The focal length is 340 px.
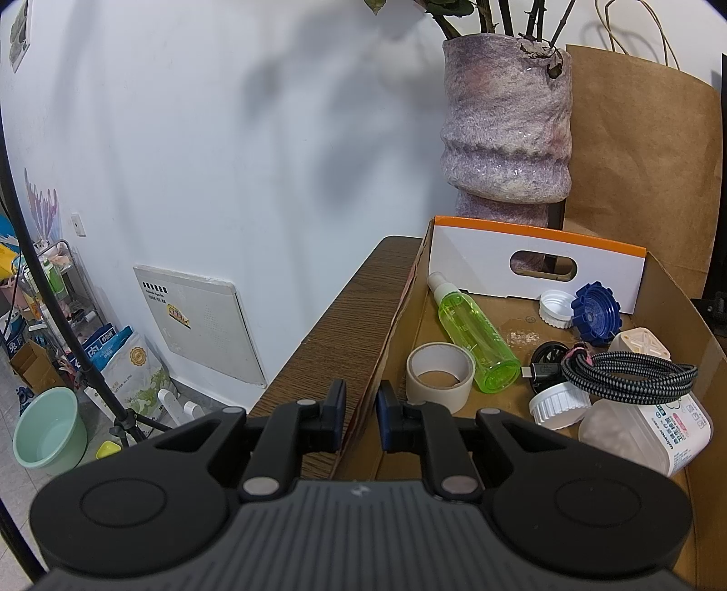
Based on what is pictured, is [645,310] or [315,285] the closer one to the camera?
[645,310]

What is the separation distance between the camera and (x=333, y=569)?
0.120ft

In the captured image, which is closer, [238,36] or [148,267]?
[238,36]

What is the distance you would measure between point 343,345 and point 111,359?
1.105m

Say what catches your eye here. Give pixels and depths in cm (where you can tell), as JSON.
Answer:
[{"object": "purple vase", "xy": [507, 132], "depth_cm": 24.0}, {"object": "wooden desk", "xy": [346, 318], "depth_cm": 28.3}, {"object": "green spray bottle", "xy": [473, 334], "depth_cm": 24.3}, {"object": "cardboard box", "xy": [677, 291]}, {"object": "white cap", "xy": [557, 308], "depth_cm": 27.4}, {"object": "coiled braided cable", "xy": [629, 373]}]

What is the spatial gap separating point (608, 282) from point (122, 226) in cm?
107.7

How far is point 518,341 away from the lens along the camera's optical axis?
0.870ft

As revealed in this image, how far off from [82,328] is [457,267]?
1.603 meters

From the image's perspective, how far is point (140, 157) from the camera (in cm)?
60.6

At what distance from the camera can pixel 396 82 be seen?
366mm

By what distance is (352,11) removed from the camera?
32.2 cm

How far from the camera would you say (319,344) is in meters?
0.261

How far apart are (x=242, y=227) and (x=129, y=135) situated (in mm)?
403

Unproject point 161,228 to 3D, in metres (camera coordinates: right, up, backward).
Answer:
(-0.489, 0.181, -0.705)

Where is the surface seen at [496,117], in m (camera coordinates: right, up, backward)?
(0.112, 0.156, -0.239)

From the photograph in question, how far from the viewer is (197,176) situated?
0.574 m

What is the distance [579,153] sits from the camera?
0.932 ft

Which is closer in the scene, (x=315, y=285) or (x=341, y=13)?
(x=341, y=13)
